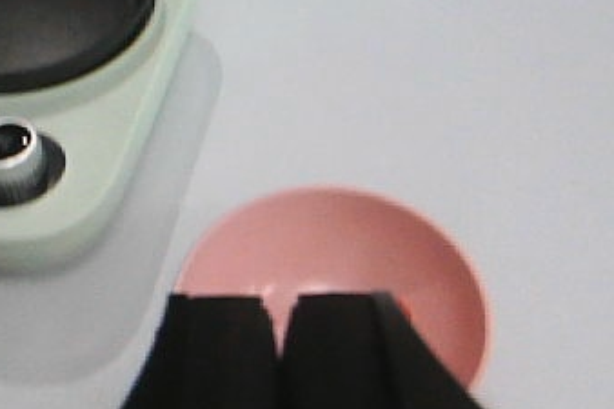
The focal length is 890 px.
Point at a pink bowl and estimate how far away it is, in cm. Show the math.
Position in the image: (291, 244)
Endpoints: (199, 241), (485, 303)
Size in the image = √((485 − 199)² + (303 − 241)²) = 293 px
True size ≈ 12.8 cm
Depth = focal length × true size ÷ size in the image = 890 × 12.8 ÷ 293 = 38.9 cm
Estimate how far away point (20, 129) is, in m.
0.427
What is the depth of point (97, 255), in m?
0.466
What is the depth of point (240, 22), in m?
0.600
